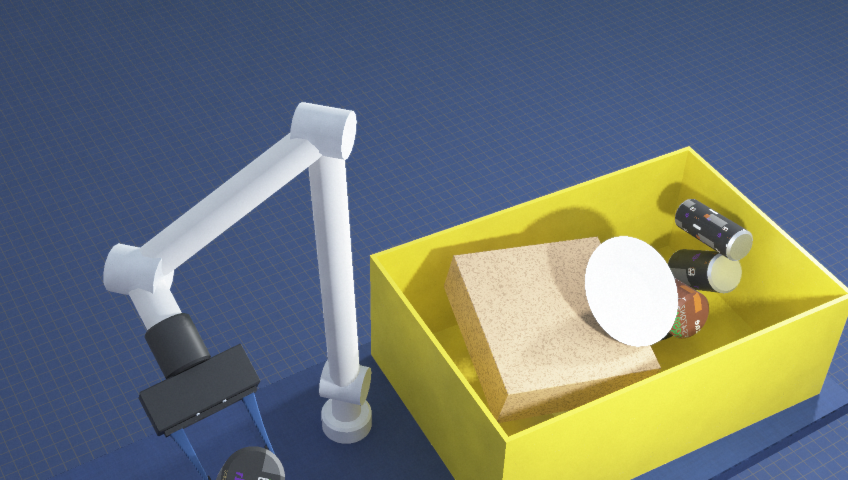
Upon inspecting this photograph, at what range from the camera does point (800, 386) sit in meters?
1.887

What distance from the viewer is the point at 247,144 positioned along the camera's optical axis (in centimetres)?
358.5

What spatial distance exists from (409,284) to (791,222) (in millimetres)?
1806

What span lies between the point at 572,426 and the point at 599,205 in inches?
19.87

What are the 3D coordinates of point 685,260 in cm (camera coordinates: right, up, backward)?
(42.8, -3.4, -198.5)

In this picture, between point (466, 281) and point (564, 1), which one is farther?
point (564, 1)

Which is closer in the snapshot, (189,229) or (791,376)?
(189,229)

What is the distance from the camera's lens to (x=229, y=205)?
1.412m

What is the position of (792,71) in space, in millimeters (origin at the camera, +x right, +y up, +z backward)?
(1194, 546, -3930)

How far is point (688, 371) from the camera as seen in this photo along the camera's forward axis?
1.687 meters

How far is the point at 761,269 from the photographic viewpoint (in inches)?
77.20

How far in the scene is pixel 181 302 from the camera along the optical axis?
10.147 ft

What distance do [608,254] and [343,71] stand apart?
86.83 inches

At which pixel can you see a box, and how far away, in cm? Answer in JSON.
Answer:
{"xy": [539, 330], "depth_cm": 177.7}

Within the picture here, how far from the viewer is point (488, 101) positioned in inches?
148.51

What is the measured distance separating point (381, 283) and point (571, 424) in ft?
1.232

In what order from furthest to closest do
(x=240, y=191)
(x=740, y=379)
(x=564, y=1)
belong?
(x=564, y=1)
(x=740, y=379)
(x=240, y=191)

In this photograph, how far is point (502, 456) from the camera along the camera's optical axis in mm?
1598
